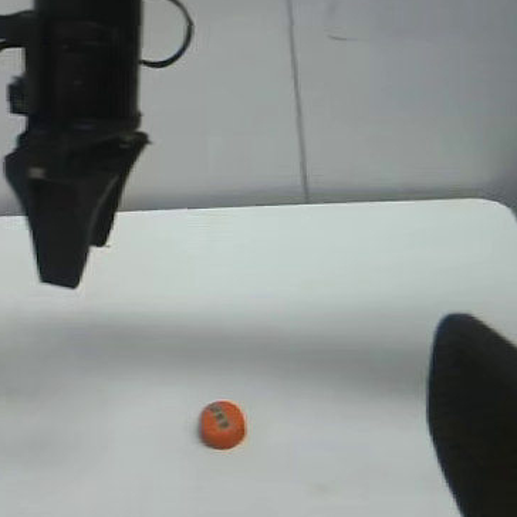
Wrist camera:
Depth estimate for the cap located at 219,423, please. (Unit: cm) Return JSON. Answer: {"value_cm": 46.1}
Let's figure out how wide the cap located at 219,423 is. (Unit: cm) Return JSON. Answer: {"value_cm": 3.1}
